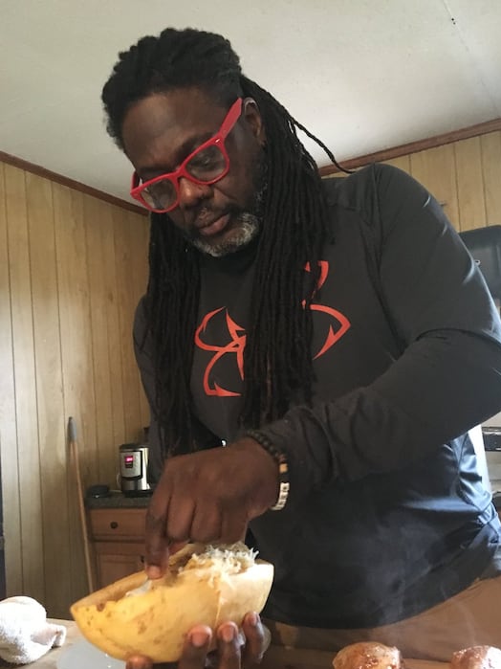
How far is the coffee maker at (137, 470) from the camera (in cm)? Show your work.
Edge pixels: (132, 444), (135, 496)
True size: about 21.7 cm
Apparent size = sqrt((135 - 132)^2 + (496 - 444)^2) = 52 px
Focal length: about 630 px
Depth = focal length * true size / apparent size = 630 * 21.7 / 52 = 262.9 cm
